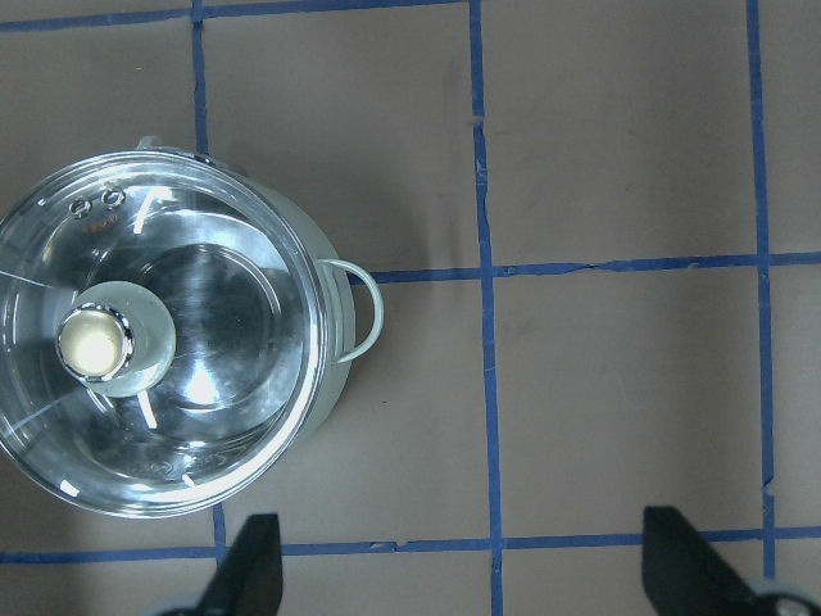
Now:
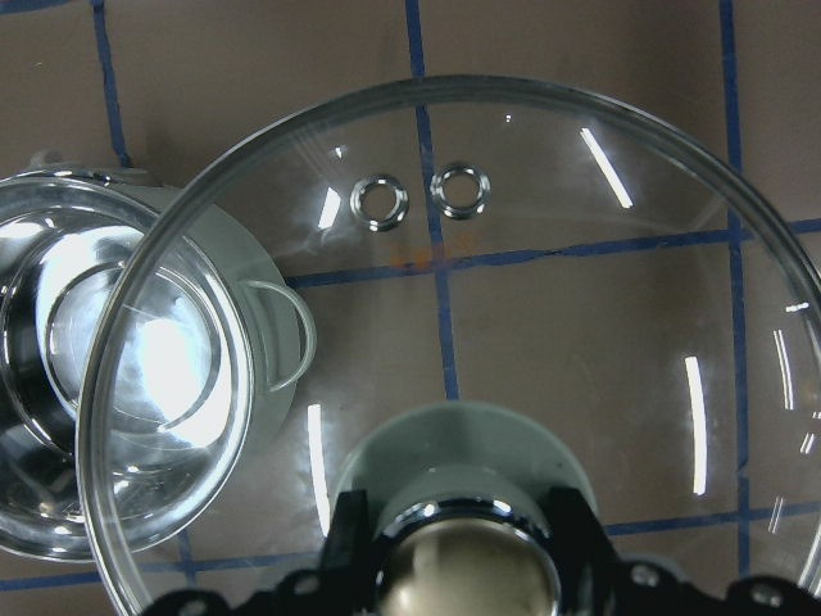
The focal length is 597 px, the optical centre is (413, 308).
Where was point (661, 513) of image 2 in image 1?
hidden
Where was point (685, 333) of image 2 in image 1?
[714, 349]
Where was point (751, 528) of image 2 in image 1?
[776, 546]
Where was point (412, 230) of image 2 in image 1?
[463, 238]
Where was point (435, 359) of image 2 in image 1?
[477, 360]
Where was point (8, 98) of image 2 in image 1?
[107, 97]
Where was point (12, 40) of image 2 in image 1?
[117, 47]
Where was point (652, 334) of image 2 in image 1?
[682, 349]
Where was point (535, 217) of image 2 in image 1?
[577, 233]
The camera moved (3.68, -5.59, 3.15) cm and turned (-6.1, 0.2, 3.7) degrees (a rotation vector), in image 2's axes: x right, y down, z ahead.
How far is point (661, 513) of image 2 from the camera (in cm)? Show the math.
In image 1: hidden, so can't triangulate
Estimated depth ≈ 50.5 cm
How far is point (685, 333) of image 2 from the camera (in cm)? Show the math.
In image 1: (714, 349)
Lens distortion: small
With the camera's turn undone = (714, 349) rotated by (6.1, -0.2, -3.7) degrees = (711, 266)
Parallax in y = 266 - 333 = -67 px
Pixels from centre = 266 - 308 = -42 px
Depth = (focal length * move down - pixels from centre * move ahead) / parallax = (597 * (-5.59) - (-42) * 3.15) / (-67) = (-3337.23 - (-132.3)) / (-67) = -3204.93 / (-67) = 47.8 cm
